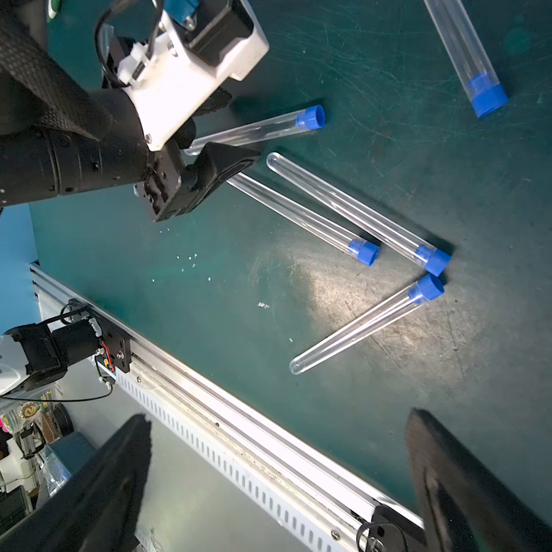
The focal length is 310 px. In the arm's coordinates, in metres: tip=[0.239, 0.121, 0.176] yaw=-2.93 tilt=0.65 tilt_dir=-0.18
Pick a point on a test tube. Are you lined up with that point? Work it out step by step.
Test tube: at (396, 236)
Going straight down, the gripper lands at: (405, 287)
Offset right in the image ≈ -0.009 m
Offset up in the image ≈ 0.034 m
Image right, in the arm's axes = (cos(yaw), sin(yaw)) = (cos(-2.93), sin(-2.93)) = (-0.978, -0.210)
Image up, in the arm's axes = (-sin(yaw), cos(yaw)) = (0.210, -0.978)
Move = offset right × image right + offset up × image up = -0.009 × (-0.978, -0.210) + 0.034 × (0.210, -0.978) = (0.016, -0.031) m
Target = tip + move = (0.239, 0.121) + (0.016, -0.031) = (0.255, 0.090) m
Length of the move = √(0.016² + (-0.031)²) = 0.035 m
Lined up (within 0.02 m)? 0.035 ≥ 0.02, so no
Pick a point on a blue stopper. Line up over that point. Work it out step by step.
Blue stopper: at (313, 117)
Going straight down, the gripper lands at: (405, 287)
Offset right in the image ≈ -0.073 m
Offset up in the image ≈ 0.113 m
Image right, in the arm's axes = (cos(yaw), sin(yaw)) = (cos(-2.93), sin(-2.93)) = (-0.978, -0.210)
Image up, in the arm's axes = (-sin(yaw), cos(yaw)) = (0.210, -0.978)
Move = offset right × image right + offset up × image up = -0.073 × (-0.978, -0.210) + 0.113 × (0.210, -0.978) = (0.095, -0.095) m
Target = tip + move = (0.239, 0.121) + (0.095, -0.095) = (0.334, 0.026) m
Length of the move = √(0.095² + (-0.095)²) = 0.134 m
Already lined up (within 0.02 m)? 0.134 ≥ 0.02, so no
